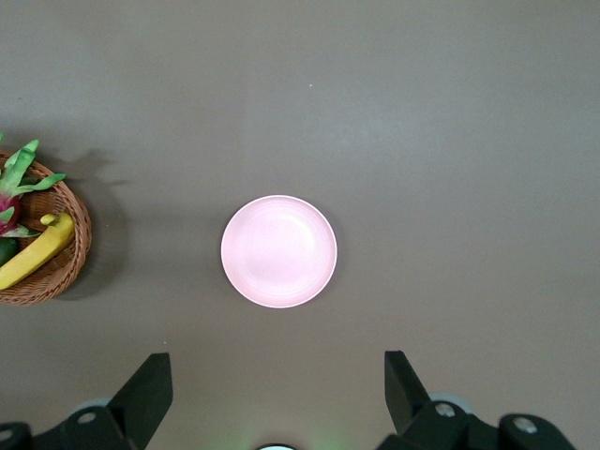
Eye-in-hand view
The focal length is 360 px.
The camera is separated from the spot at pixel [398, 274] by 0.649 metres.
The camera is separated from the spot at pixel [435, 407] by 0.106 metres.
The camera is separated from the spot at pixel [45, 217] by 0.528 metres.
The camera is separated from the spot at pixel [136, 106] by 0.605 metres.
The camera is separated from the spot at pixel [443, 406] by 0.104 metres.
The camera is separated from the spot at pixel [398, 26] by 0.583 metres.
